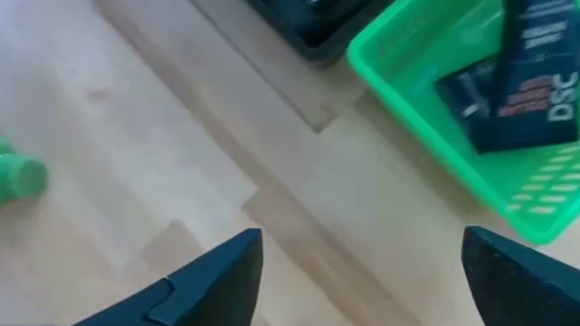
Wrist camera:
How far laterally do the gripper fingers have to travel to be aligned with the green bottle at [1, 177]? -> 0.181 m to the left
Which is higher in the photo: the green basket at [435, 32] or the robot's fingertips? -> the green basket at [435, 32]
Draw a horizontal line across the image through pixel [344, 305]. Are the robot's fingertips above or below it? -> above
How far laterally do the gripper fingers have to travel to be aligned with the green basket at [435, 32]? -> 0.043 m to the right
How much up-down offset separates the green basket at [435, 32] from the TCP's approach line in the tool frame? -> 0.060 m up
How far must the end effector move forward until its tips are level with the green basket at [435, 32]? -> ~0.126 m
